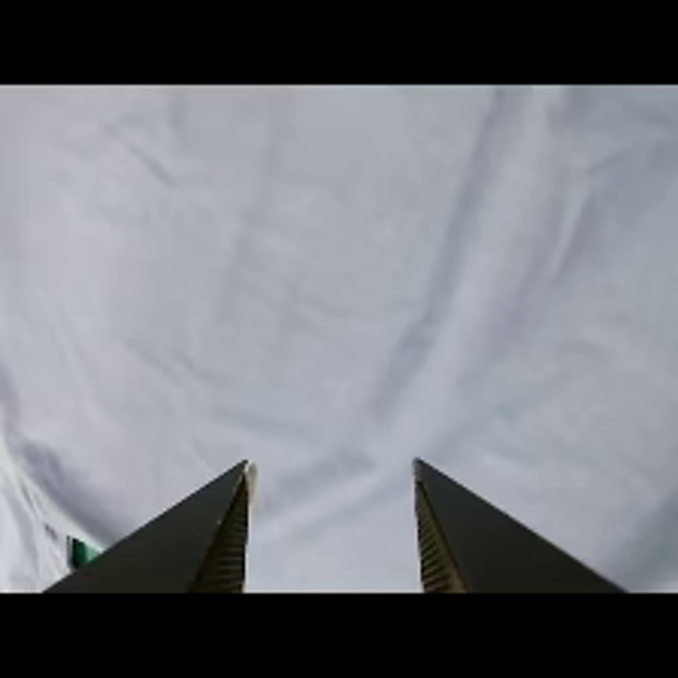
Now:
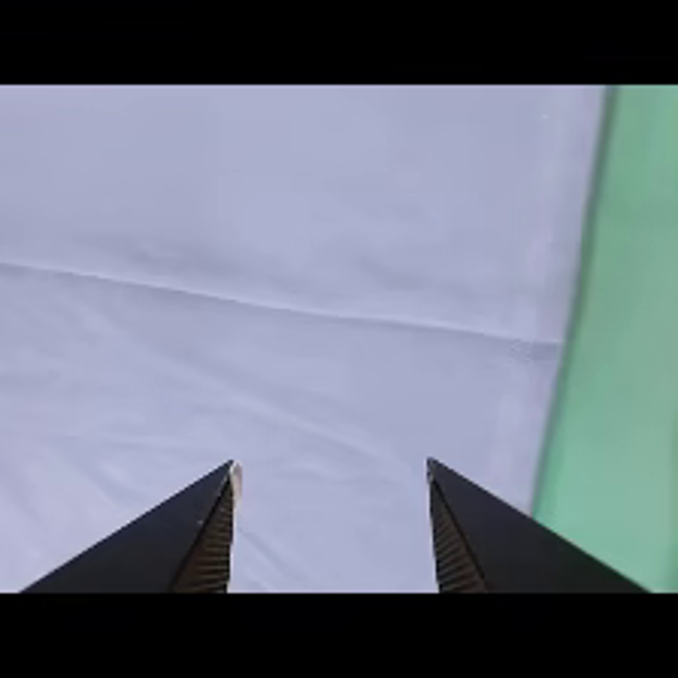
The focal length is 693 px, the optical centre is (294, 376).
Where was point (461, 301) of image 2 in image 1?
out of view
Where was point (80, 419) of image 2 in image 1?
[346, 480]
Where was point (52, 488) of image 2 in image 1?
[305, 539]
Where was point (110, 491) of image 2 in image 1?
[362, 558]
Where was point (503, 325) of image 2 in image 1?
out of view
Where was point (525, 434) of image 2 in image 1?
out of view
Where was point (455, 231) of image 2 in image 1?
out of view
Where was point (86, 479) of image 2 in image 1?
[340, 539]
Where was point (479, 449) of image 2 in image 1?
out of view
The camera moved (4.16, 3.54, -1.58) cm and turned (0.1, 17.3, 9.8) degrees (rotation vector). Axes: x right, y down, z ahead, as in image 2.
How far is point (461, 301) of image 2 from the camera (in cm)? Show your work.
In image 1: out of view, so can't triangulate
Depth by eye ≈ 31.3 cm
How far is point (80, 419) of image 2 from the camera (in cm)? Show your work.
In image 1: (346, 480)
Lens distortion: small
Corrected for the turn = (346, 480) rotated by (-0.1, -17.3, -9.8) degrees = (153, 491)
Shift in x = 153 - 80 = 73 px
Pixels from centre = 153 - 294 = -141 px
Depth = (focal length · move right - pixels from centre · move ahead) / shift = (693 · 4.16 - (-141) · (-1.58)) / 73 = (2882.88 - 222.78) / 73 = 2660.1 / 73 = 36.4 cm
